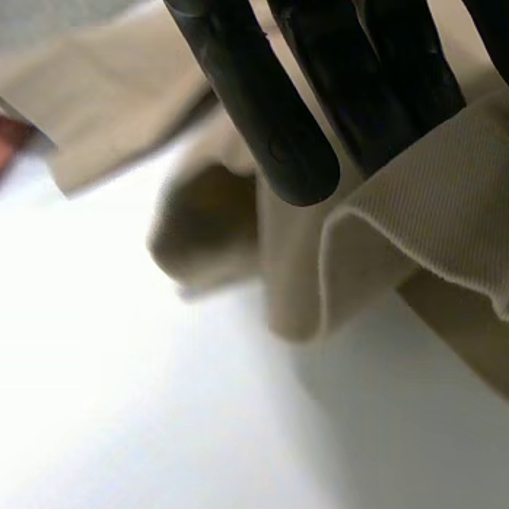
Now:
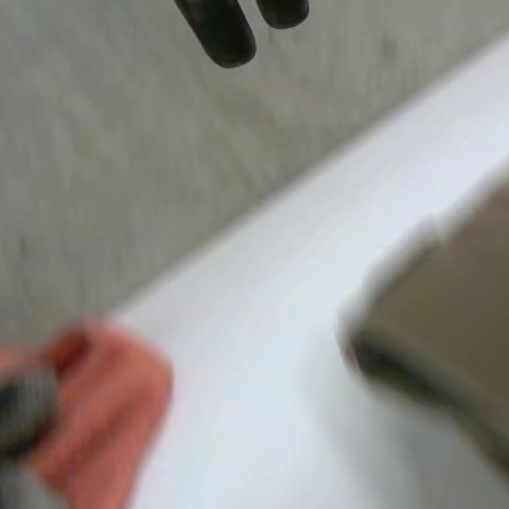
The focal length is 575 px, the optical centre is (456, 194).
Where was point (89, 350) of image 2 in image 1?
out of view
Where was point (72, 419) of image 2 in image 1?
out of view
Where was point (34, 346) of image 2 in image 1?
out of view
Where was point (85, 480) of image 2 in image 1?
out of view
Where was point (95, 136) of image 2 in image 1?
out of view
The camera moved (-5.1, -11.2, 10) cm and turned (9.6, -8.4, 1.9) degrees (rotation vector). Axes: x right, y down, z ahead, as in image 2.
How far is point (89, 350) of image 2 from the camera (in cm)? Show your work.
In image 1: out of view, so can't triangulate
Depth by eye ≈ 44.6 cm
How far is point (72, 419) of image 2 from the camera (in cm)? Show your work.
In image 1: out of view, so can't triangulate
Depth by eye ≈ 34.9 cm
